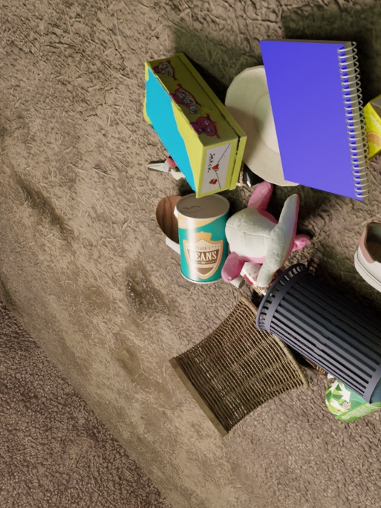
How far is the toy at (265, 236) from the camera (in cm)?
115.8
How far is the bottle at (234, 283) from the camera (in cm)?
141.2
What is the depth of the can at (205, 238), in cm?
130.0
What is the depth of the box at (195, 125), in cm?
111.0
